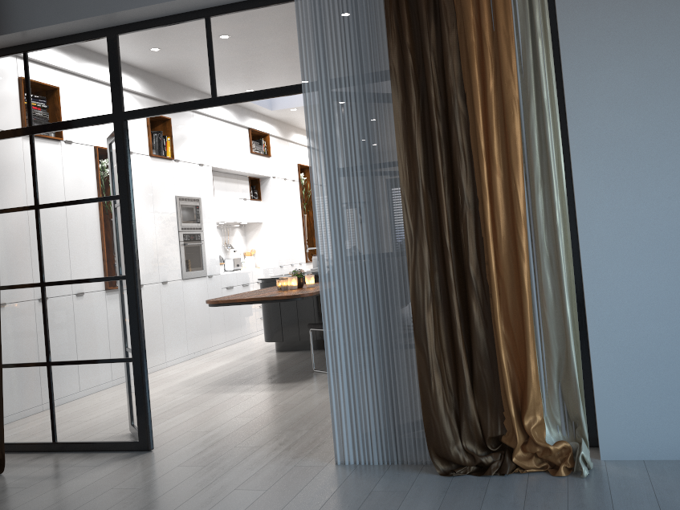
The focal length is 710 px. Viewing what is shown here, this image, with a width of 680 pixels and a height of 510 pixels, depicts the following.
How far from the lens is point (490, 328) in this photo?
3.57 m

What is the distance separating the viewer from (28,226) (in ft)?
15.7

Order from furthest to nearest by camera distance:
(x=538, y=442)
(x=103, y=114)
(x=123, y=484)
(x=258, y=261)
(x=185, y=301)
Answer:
1. (x=258, y=261)
2. (x=185, y=301)
3. (x=103, y=114)
4. (x=123, y=484)
5. (x=538, y=442)

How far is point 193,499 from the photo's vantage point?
3567 millimetres

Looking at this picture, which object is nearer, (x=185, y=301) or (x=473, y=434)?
(x=473, y=434)

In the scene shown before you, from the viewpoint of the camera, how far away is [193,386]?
6.72 m

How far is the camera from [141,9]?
4.27m

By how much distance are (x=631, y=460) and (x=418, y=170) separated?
1769 mm

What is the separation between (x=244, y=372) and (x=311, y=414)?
7.40ft

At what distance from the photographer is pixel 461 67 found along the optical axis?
3.60 meters

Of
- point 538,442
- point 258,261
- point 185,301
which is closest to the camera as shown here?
point 538,442

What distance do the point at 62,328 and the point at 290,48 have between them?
7.70 feet

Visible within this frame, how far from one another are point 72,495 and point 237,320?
6.04m

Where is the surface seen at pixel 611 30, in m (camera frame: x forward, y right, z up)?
(3.44, 1.34, 1.11)

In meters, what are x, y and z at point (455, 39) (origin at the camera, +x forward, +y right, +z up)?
(3.60, 0.59, 1.11)

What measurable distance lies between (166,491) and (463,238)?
78.6 inches

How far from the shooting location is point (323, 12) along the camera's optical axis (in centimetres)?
386

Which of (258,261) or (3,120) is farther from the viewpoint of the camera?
(258,261)

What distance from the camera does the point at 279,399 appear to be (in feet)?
18.9

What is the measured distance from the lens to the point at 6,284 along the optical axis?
192 inches

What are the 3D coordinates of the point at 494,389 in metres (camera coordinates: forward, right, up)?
(3.56, 0.77, -0.67)

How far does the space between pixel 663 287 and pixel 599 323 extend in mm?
348

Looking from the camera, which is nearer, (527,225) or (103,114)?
(527,225)
